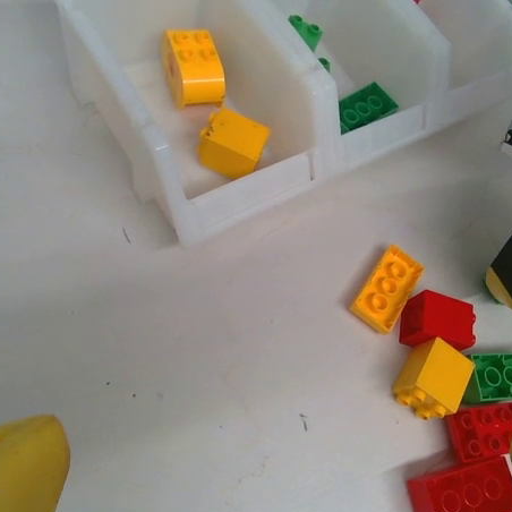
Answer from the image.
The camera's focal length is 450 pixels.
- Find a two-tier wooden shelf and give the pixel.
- No two-tier wooden shelf in view, so I can't say.
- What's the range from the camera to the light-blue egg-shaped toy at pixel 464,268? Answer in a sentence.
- I can't answer that: there isn't a light-blue egg-shaped toy in the photo.
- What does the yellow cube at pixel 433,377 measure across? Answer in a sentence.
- Side to side, the width of the yellow cube at pixel 433,377 is about 4.0 cm.
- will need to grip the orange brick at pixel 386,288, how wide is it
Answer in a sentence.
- The width across the orange brick at pixel 386,288 works out to 3.3 cm.
